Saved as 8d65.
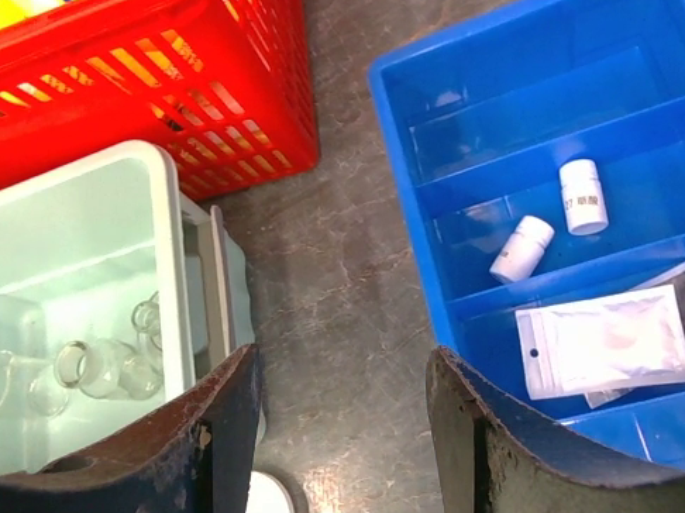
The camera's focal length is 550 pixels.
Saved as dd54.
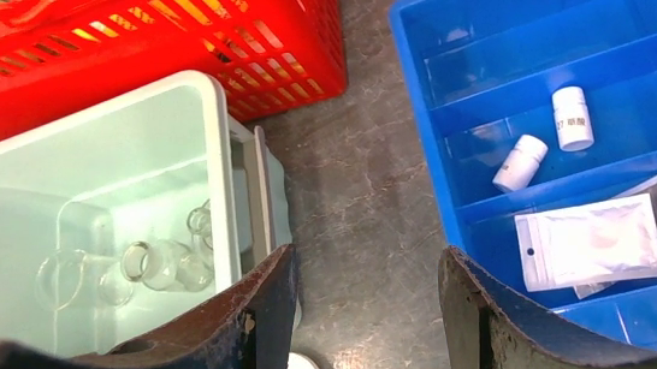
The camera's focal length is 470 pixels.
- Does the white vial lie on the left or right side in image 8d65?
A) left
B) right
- B
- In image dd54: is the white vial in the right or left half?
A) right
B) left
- A
